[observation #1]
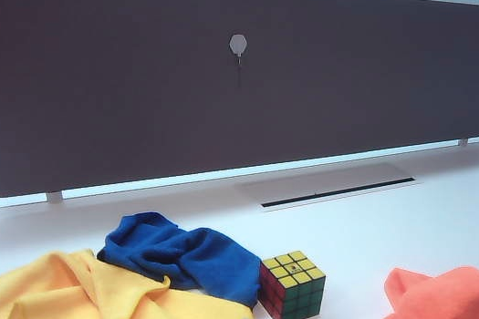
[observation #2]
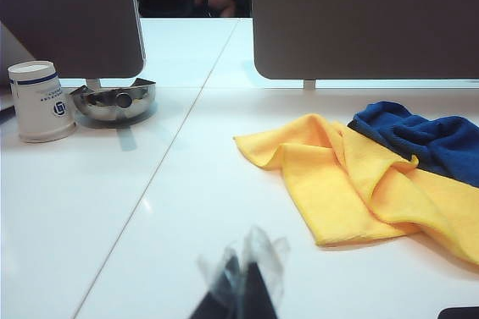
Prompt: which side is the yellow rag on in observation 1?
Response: left

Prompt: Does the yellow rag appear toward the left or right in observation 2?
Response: right

